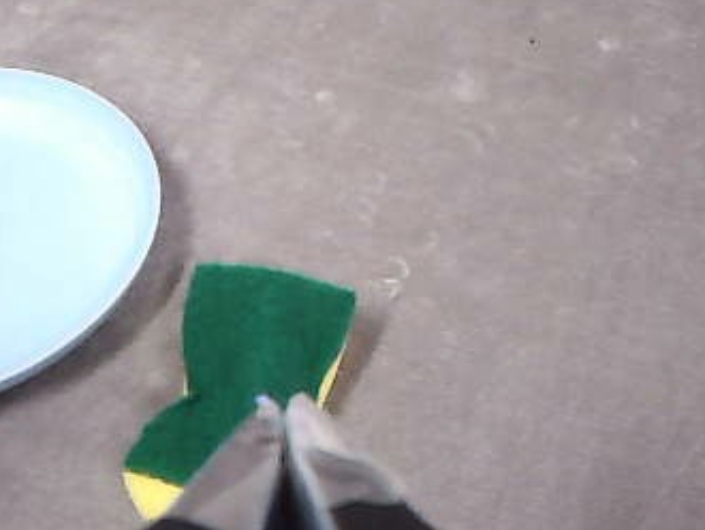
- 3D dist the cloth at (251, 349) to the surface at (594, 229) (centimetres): 18
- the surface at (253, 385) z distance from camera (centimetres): 35
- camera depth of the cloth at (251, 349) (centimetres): 36
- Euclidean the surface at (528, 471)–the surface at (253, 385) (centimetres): 11
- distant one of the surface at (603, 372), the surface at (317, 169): surface at (317, 169)
